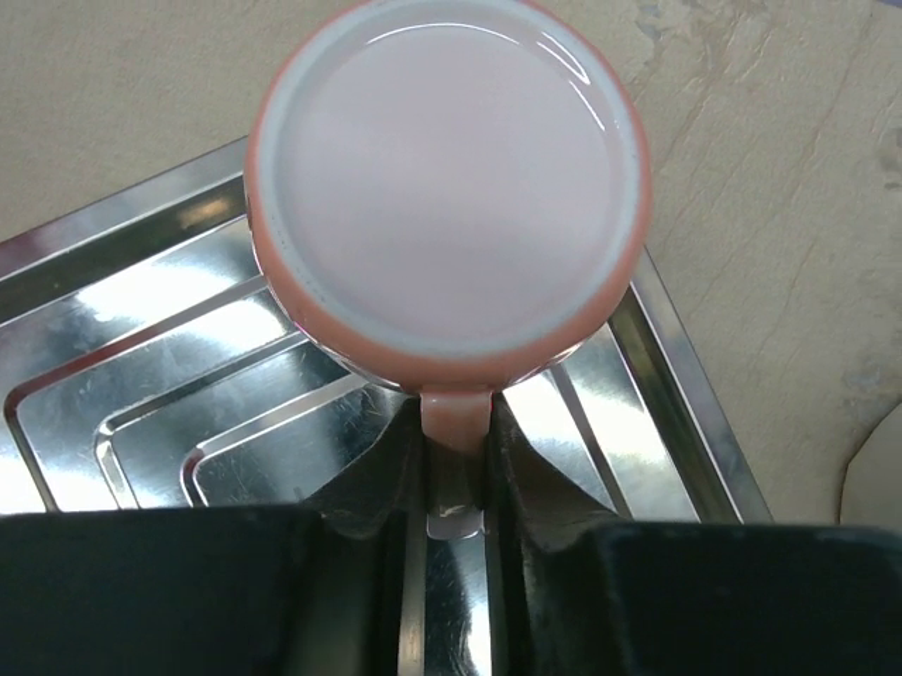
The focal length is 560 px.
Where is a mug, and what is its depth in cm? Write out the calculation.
Pixel: (448, 183)
Opposite edges: (301, 46), (593, 331)
Apparent size = √((593 - 301)² + (331 - 46)²) = 408 px
Physical size ≈ 7.7 cm
Distance from the camera = focal length · physical size / apparent size = 560 · 7.7 / 408 = 10.6 cm
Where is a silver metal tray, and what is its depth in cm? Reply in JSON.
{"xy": [161, 386], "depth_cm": 18.4}
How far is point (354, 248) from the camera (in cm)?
10.0
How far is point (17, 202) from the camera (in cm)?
18.4
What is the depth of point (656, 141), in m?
0.197
